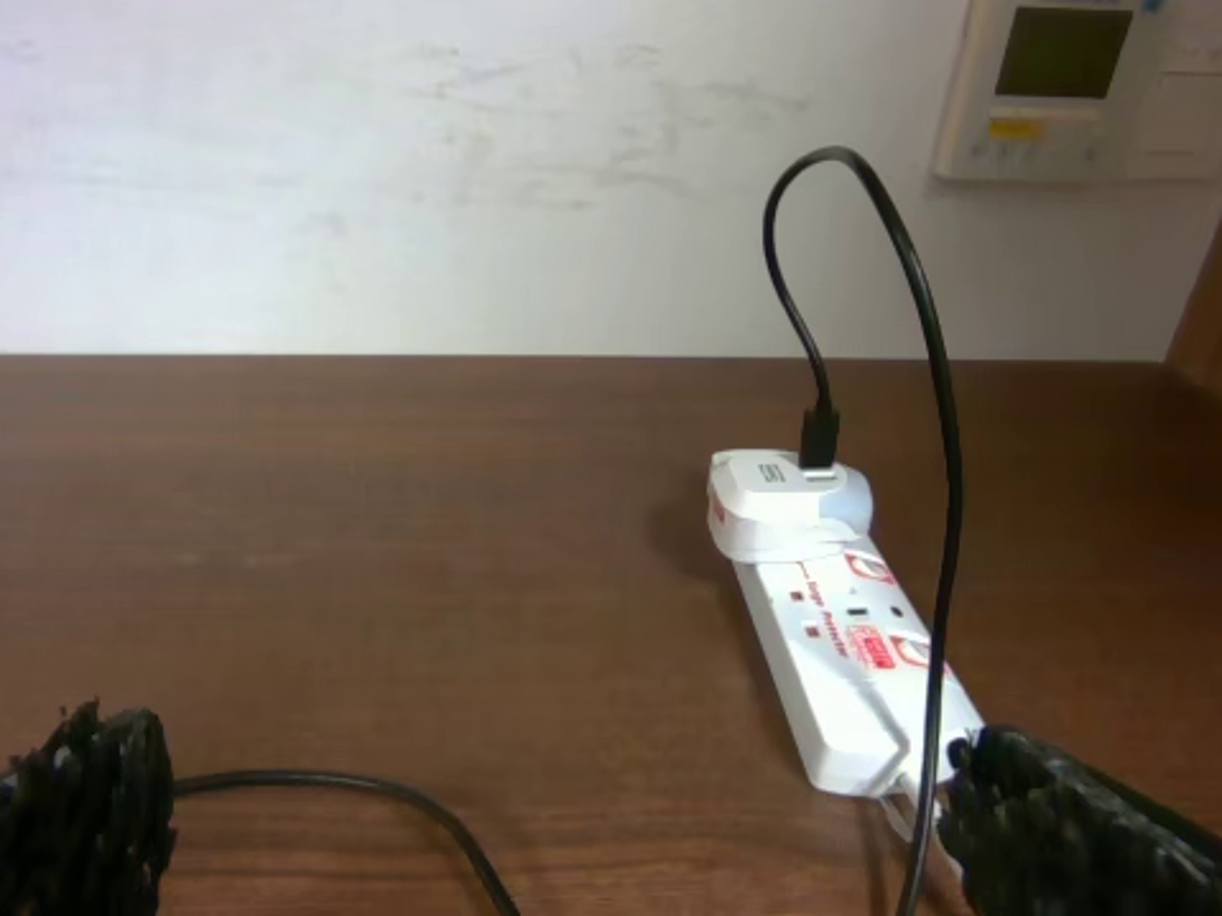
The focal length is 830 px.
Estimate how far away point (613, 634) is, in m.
0.365
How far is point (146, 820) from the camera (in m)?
0.090
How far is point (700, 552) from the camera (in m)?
0.419
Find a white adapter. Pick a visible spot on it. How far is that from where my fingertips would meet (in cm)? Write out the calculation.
Where the fingertips would meet: at (572, 758), depth ≈ 9.5 cm
White adapter: at (845, 636), depth ≈ 33.1 cm
Ahead = object depth − fingertip depth = 33.1 − 9.5 = 23.6 cm
Right of the fingertips ≈ 10.9 cm
Down from the fingertips ≈ 3.8 cm
Straight-line distance = √(ahead² + right² + down²) = √(23.6² + 10.9² + 3.8²) = 26.3 cm
